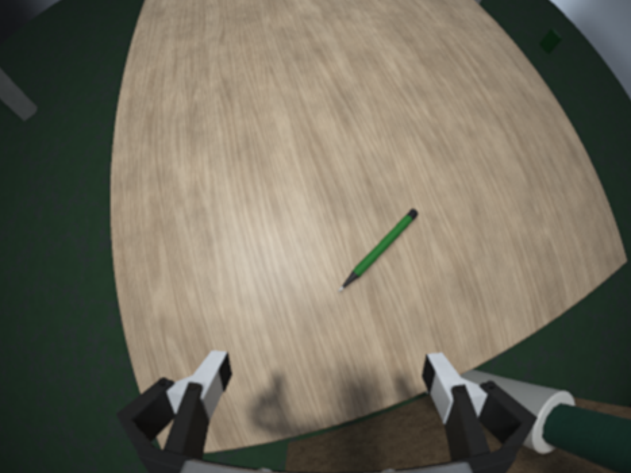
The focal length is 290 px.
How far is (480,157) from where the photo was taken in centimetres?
33.5

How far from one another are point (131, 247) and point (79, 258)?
118.4 cm

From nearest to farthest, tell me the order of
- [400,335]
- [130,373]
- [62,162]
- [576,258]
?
[400,335]
[576,258]
[130,373]
[62,162]

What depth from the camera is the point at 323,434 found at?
90.2 centimetres

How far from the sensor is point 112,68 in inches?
53.77

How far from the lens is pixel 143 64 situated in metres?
0.364

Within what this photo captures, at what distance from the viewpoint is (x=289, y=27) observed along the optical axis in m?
0.389

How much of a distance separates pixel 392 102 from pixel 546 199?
0.268 metres

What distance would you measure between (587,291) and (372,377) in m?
0.359

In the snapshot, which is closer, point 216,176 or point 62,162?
point 216,176

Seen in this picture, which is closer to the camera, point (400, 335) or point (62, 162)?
point (400, 335)

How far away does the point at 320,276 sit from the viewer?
11.25 inches

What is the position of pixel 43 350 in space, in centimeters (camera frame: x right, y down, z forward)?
(-137.5, 53.8, 90.8)

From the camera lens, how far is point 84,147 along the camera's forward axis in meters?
1.198

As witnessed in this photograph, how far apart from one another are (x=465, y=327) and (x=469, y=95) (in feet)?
1.126

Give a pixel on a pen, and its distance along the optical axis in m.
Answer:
(380, 247), 0.285 m

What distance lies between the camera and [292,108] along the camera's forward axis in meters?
0.339

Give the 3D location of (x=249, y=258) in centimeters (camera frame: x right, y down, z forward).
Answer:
(-6.7, 2.2, 28.8)
